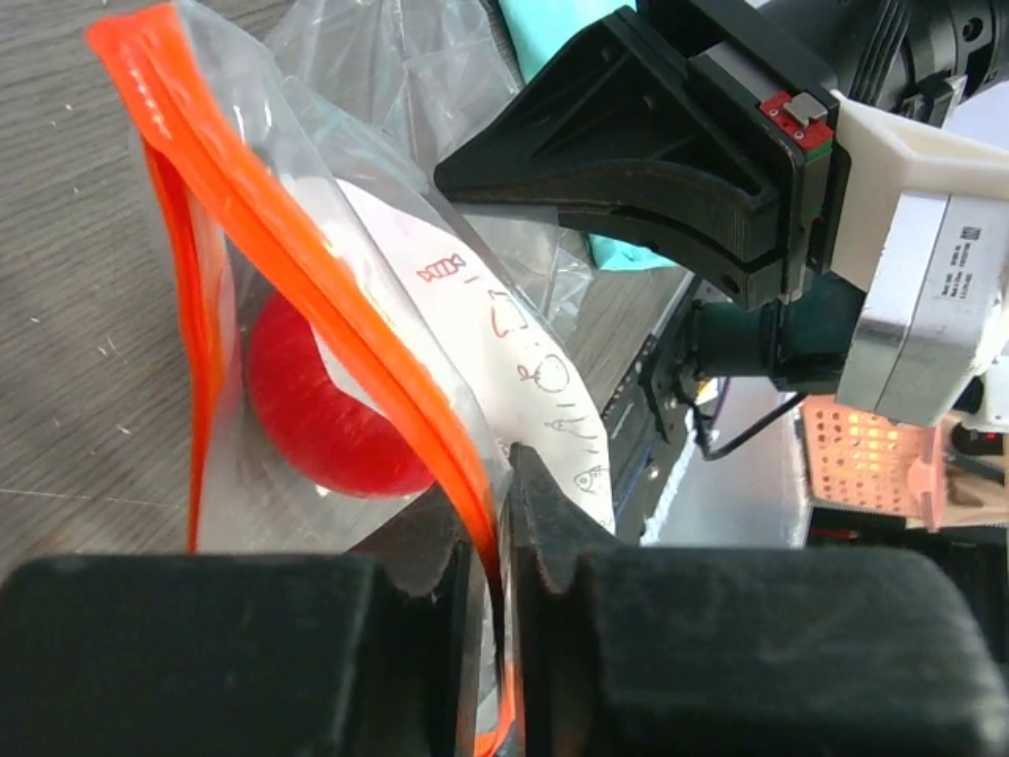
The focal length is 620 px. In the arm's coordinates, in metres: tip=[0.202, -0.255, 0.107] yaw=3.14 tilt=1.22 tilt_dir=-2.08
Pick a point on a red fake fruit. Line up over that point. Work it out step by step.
Red fake fruit: at (338, 442)
Spot straight below the gripper: (371, 446)
Offset right in the picture ≈ -0.005 m
Offset up in the picture ≈ 0.001 m
Picture right, in the arm's axes = (cos(yaw), sin(yaw)) = (cos(3.14), sin(3.14)) = (-1.000, 0.002)
Picture up, in the arm's axes = (-sin(yaw), cos(yaw)) = (-0.002, -1.000)
Move = offset right * picture right + offset up * picture up = -0.005 * (-1.000, 0.002) + 0.001 * (-0.002, -1.000) = (0.005, -0.001) m
New position = tip + move = (0.202, -0.255) + (0.005, -0.001) = (0.207, -0.256) m
Distance to move = sqrt(0.005^2 + (-0.001)^2) = 0.005 m
Already lined up (within 0.02 m)? 0.005 < 0.02, so yes
